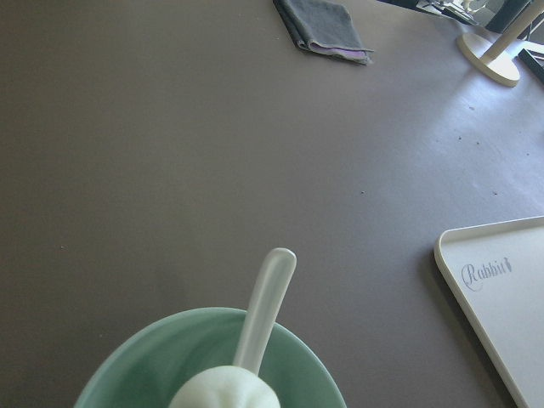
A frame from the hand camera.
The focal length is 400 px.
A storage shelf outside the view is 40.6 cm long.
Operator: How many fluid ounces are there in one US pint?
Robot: 16 US fluid ounces
Operator: Depth-wise, point 149,236 or point 267,379: which comes first? Use a full sentence.
Robot: Out of point 149,236 and point 267,379, closest to the camera is point 267,379.
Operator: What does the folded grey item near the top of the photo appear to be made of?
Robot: It appears to be made of woven fabric.
Operator: Find the distance between the spot at pixel 226,390 and the camera. Use meters. Use a full sentence.
Robot: Judging by eye, the spot at pixel 226,390 is 0.172m from the camera.
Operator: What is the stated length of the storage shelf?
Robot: 40.6 cm
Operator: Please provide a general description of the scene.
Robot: The photo shows a dark tabletop with a pale green bowl at the bottom, holding a rounded white object and a white handle that extends upward. A white tray marked "Rabbit" lies at the right edge. A folded grey cloth and a pale round base with an upright post are visible towards the top.
Operator: Please estimate how far point 410,354 lies from the spot at pixel 226,390. Use meters. Use a full sentence.
Robot: The distance separating point 410,354 and the spot at pixel 226,390 is roughly 0.191m.
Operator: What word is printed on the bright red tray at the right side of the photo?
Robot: The tray is white; it reads "Rabbit".
Operator: Point 500,112 or point 410,354, farther from camera? Use a full sentence.
Robot: Comparing point 500,112 with point 410,354, the object at greater depth is point 500,112.
